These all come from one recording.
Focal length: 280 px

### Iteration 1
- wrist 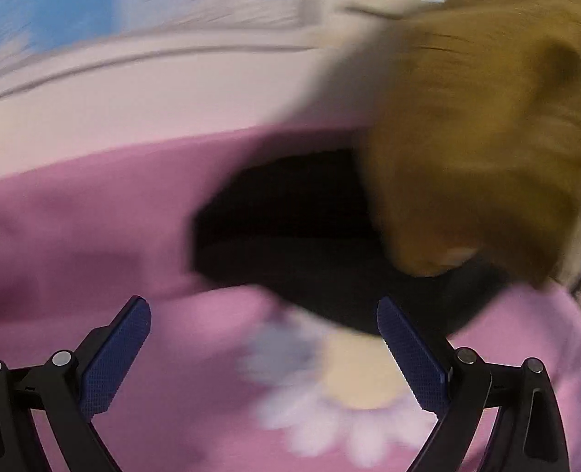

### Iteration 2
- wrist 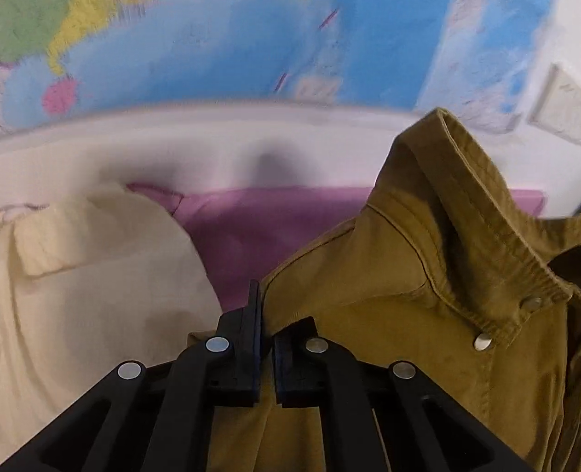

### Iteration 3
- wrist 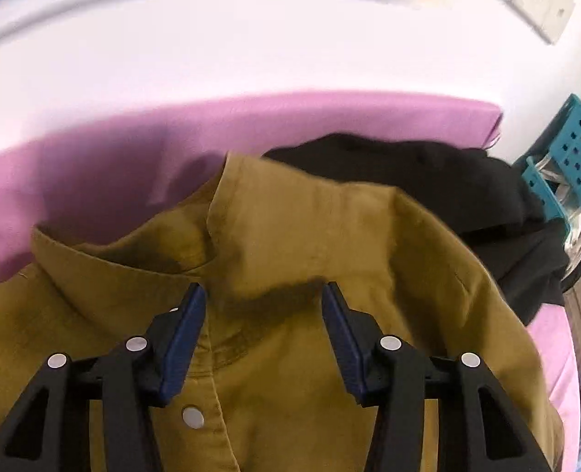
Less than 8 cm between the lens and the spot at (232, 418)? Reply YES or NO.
NO
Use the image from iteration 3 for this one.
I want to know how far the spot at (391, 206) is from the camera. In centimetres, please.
14.2 cm
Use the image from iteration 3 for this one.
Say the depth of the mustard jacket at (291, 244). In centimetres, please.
12.1 cm
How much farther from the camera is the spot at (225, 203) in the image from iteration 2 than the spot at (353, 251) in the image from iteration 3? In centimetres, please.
11.4 cm
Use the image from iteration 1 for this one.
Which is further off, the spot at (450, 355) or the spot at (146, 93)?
The spot at (146, 93)
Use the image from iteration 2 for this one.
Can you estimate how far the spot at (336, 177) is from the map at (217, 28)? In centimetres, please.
17.2 cm
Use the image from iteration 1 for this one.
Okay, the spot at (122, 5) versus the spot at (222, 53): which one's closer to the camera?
The spot at (122, 5)
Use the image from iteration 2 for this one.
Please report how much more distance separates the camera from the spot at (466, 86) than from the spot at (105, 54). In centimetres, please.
6.8 cm
